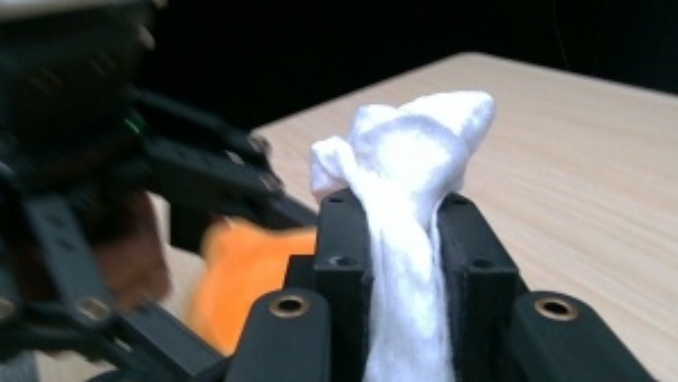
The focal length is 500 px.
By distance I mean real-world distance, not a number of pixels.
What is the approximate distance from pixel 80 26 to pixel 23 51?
0.02m

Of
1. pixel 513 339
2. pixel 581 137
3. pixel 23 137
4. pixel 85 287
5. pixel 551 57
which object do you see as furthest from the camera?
pixel 551 57

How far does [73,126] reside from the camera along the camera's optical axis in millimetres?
167

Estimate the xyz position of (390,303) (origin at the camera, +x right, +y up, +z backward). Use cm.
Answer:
(0.9, -1.9, -8.3)

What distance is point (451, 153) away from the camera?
10.0 centimetres

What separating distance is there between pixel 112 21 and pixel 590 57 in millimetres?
1737

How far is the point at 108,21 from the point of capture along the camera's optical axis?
15.8cm

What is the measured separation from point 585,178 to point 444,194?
1.144 feet

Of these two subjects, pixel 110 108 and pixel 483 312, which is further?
pixel 110 108

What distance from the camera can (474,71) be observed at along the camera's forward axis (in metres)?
0.64

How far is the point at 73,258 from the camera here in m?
0.13

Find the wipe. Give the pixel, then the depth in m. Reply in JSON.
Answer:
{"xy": [408, 160], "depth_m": 0.098}

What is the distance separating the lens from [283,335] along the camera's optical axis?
0.205 feet

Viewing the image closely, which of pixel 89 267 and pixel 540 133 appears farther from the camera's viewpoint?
pixel 540 133

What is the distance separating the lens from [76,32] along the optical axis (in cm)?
15.0

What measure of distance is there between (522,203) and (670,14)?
1.43 m

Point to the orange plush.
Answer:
(240, 269)

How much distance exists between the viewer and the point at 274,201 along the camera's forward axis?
17.1 cm

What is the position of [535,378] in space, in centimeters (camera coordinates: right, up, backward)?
(2.3, -2.2, -5.9)
